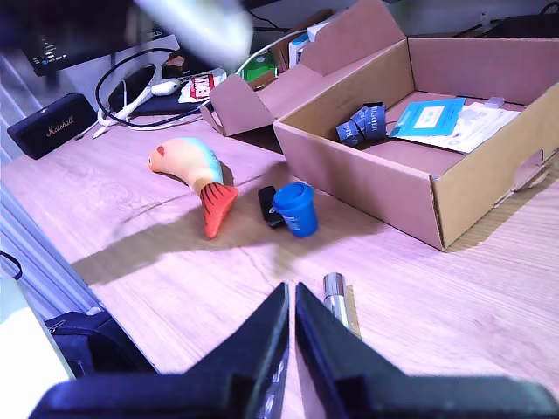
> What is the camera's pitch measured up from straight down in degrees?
55
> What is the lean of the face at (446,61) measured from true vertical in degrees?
0
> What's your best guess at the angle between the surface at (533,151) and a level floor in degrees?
90
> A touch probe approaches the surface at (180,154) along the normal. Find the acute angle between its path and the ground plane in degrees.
50
